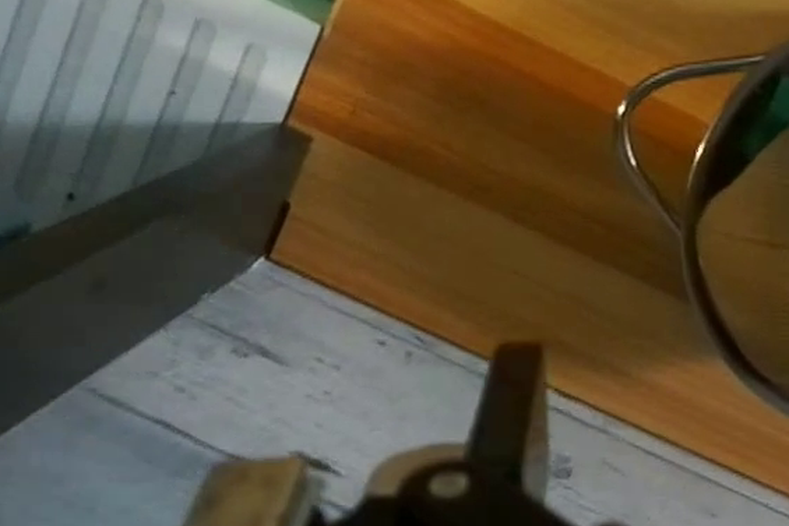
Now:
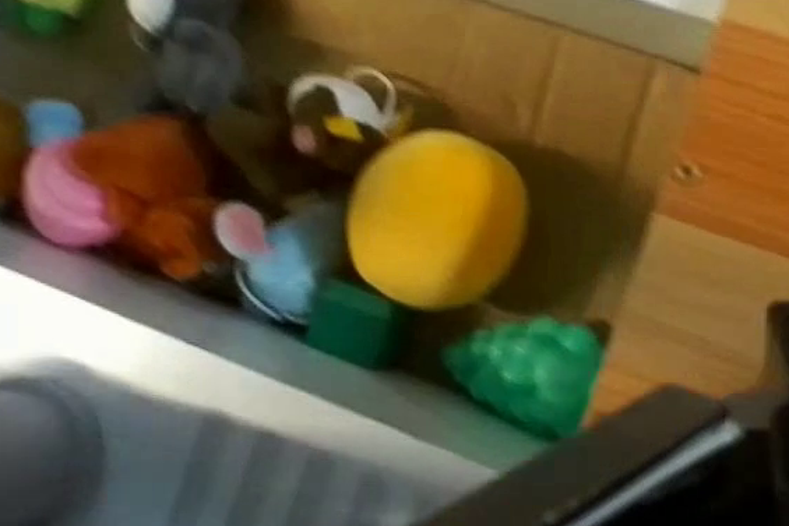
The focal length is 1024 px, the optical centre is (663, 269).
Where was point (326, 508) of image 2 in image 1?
[107, 20]
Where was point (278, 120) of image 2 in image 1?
out of view
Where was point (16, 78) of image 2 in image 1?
out of view
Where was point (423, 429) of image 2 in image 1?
out of view
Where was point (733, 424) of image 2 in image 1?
on the gripper
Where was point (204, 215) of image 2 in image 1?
out of view
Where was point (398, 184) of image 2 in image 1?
out of view
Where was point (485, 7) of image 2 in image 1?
out of view
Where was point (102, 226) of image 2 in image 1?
out of view
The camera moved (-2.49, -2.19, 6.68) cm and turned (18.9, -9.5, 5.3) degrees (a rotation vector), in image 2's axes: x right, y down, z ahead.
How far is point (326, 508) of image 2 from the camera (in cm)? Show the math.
In image 1: (107, 20)
Lens distortion: small
Corrected for the turn = (107, 20) rotated by (-18.9, 9.5, -5.3) degrees = (315, 409)
Shift in y = 409 - 508 = -99 px
Pixels from centre = 409 - 269 = 140 px
Depth = (focal length · move down - pixels from centre · move ahead) / shift = (1024 · (-2.19) - 140 · 6.68) / (-99) = (-2242.56 - 935.2) / (-99) = -3177.76 / (-99) = 32.1 cm
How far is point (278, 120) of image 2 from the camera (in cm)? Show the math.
In image 1: out of view, so can't triangulate
Estimated depth ≈ 39.9 cm
